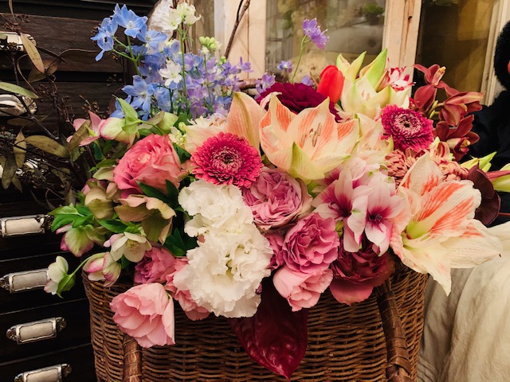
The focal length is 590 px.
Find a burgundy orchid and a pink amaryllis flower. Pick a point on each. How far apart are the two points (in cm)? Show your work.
Burgundy orchid: at (448, 110), depth ≈ 74.1 cm
Pink amaryllis flower: at (440, 224), depth ≈ 57.2 cm
Gap in the image plane ≈ 14.7 cm
Depth gap = 74.1 - 57.2 = 16.9 cm
Distance = sqrt(gap in the image plane^2 + depth gap^2) = sqrt(14.7^2 + 16.9^2) = 22.4 cm
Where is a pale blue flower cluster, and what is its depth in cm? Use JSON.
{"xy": [168, 70], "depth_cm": 71.5}
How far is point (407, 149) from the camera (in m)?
0.650
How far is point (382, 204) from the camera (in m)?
0.551
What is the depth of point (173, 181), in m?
0.588
